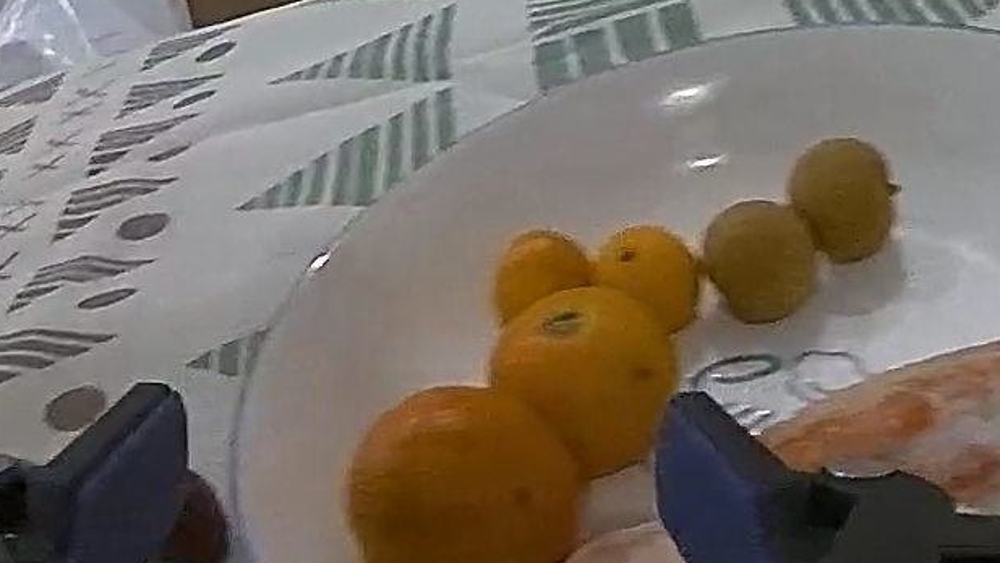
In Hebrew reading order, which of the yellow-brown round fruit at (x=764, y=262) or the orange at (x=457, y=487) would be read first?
The yellow-brown round fruit
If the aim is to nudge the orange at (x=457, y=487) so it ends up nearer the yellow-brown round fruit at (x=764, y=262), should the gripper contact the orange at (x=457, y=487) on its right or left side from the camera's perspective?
Left
